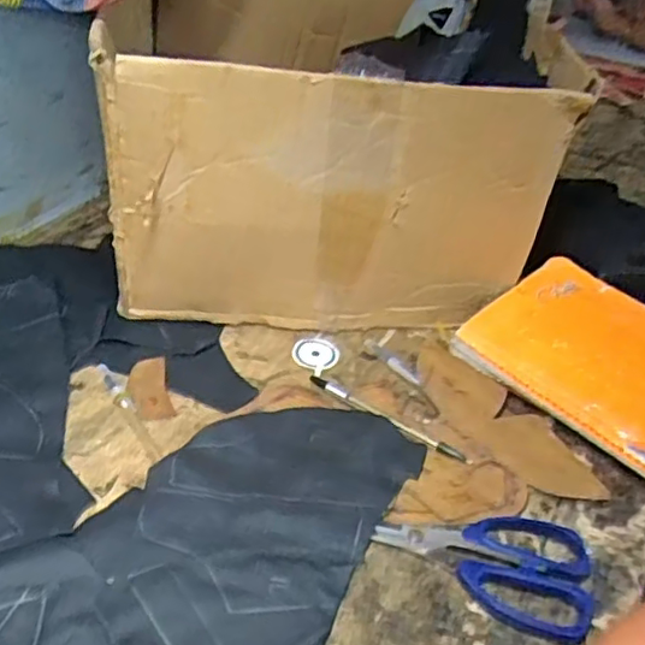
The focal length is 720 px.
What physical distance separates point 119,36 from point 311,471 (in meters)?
0.492

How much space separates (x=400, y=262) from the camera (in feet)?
1.952

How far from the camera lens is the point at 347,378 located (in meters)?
0.597

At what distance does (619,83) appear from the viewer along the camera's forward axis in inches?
46.32

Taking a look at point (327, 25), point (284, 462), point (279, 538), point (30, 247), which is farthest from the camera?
point (327, 25)

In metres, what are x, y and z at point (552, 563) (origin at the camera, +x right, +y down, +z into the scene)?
(0.146, 0.153, 0.461)

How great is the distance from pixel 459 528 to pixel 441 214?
9.31 inches

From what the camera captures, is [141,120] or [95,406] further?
[95,406]

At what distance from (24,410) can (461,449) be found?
32.7 centimetres

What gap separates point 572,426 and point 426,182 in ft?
0.707

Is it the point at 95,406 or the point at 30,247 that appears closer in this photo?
the point at 95,406

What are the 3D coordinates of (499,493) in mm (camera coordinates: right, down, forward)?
(124, 120, 507)

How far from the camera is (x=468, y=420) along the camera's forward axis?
555mm

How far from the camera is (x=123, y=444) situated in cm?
51.7

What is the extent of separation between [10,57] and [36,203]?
150 millimetres

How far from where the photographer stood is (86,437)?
51.8 cm

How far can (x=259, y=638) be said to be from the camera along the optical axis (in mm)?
409

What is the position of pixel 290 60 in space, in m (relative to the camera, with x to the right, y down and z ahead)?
(-0.039, -0.310, 0.848)

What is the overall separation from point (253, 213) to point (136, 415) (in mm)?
177

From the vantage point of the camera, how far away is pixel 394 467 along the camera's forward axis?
515 millimetres

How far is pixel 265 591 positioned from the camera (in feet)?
1.417

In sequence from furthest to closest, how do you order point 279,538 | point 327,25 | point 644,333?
1. point 327,25
2. point 644,333
3. point 279,538

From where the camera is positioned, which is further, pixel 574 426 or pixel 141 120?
pixel 574 426
